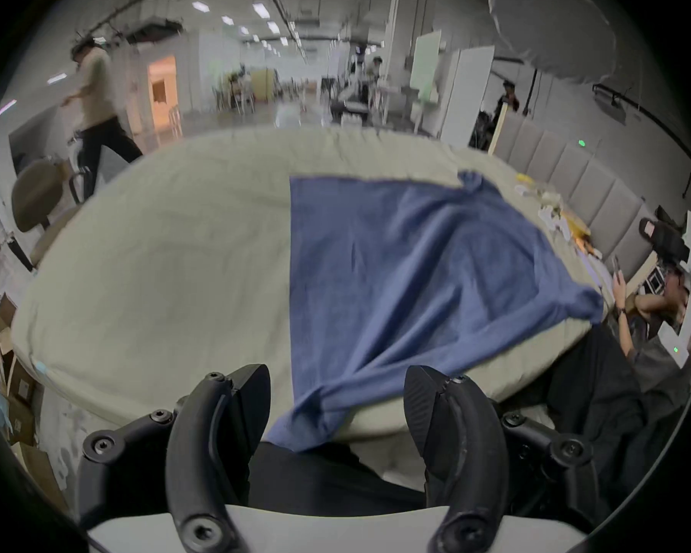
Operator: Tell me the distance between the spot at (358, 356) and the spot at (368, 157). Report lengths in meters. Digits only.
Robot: 0.57
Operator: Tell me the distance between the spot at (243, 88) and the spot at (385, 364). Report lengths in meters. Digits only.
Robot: 6.52
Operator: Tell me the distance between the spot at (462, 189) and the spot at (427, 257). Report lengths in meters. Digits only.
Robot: 0.36
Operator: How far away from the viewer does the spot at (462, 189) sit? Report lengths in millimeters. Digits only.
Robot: 510
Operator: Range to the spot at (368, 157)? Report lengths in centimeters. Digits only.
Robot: 57
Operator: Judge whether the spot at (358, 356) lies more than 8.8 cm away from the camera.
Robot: yes
